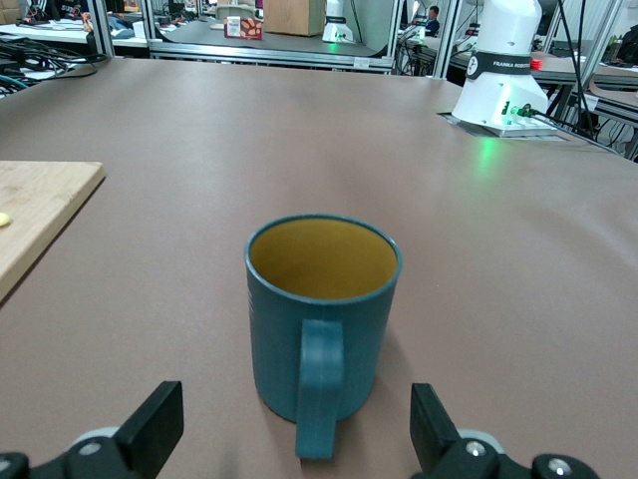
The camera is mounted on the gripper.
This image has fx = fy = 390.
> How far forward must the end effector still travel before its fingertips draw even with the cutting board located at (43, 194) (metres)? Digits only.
0.239
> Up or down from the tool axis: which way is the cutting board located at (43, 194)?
up
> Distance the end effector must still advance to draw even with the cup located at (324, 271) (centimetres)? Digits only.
8.5
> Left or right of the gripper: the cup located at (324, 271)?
right
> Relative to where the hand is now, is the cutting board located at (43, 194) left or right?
left
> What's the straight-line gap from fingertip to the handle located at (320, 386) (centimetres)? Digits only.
1.3
